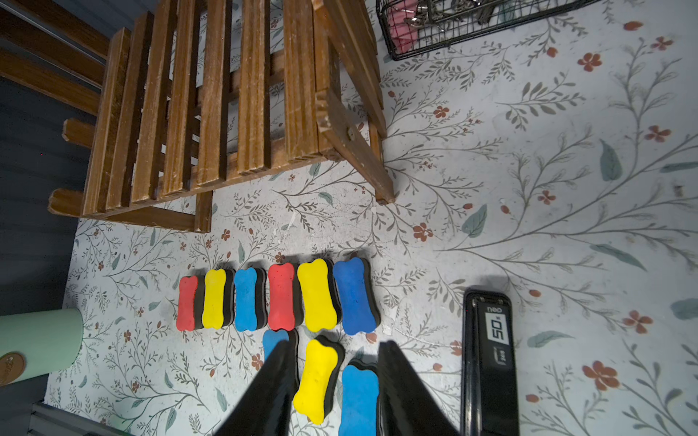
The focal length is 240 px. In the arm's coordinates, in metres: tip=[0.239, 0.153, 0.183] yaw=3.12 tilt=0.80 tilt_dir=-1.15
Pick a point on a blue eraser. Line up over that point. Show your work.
Blue eraser: at (350, 271)
Going straight down, the gripper lands at: (409, 307)
Offset right in the image: about -0.057 m
Offset up in the image: about 0.033 m
Image right, in the arm's axes = (cos(yaw), sin(yaw)) = (cos(3.12), sin(3.12)) = (-1.000, 0.022)
Image up, in the arm's axes = (-sin(yaw), cos(yaw)) = (-0.022, -1.000)
Move = offset right * image right + offset up * image up = -0.057 * (-1.000, 0.022) + 0.033 * (-0.022, -1.000) = (0.056, -0.034) m
Target = tip + move = (0.239, 0.153) + (0.056, -0.034) = (0.295, 0.119) m
Length of the move = sqrt(0.056^2 + (-0.034)^2) = 0.066 m
Already lined up (within 0.02 m)? 0.066 >= 0.02, so no
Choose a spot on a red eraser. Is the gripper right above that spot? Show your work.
Red eraser: at (284, 288)
Going straight down, the gripper lands at: (409, 307)
Offset right in the image: about -0.140 m
Offset up in the image: about 0.016 m
Image right, in the arm's axes = (cos(yaw), sin(yaw)) = (cos(3.12), sin(3.12)) = (-1.000, 0.022)
Image up, in the arm's axes = (-sin(yaw), cos(yaw)) = (-0.022, -1.000)
Move = offset right * image right + offset up * image up = -0.140 * (-1.000, 0.022) + 0.016 * (-0.022, -1.000) = (0.140, -0.019) m
Target = tip + move = (0.239, 0.153) + (0.140, -0.019) = (0.379, 0.134) m
Length of the move = sqrt(0.140^2 + (-0.019)^2) = 0.141 m
Lined up (within 0.02 m)? 0.141 >= 0.02, so no
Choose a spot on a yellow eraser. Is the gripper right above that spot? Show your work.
Yellow eraser: at (313, 273)
Going straight down, the gripper lands at: (409, 307)
Offset right in the image: about -0.102 m
Offset up in the image: about 0.032 m
Image right, in the arm's axes = (cos(yaw), sin(yaw)) = (cos(3.12), sin(3.12)) = (-1.000, 0.022)
Image up, in the arm's axes = (-sin(yaw), cos(yaw)) = (-0.022, -1.000)
Move = offset right * image right + offset up * image up = -0.102 * (-1.000, 0.022) + 0.032 * (-0.022, -1.000) = (0.101, -0.034) m
Target = tip + move = (0.239, 0.153) + (0.101, -0.034) = (0.340, 0.119) m
Length of the move = sqrt(0.101^2 + (-0.034)^2) = 0.107 m
Lined up (within 0.02 m)? 0.107 >= 0.02, so no
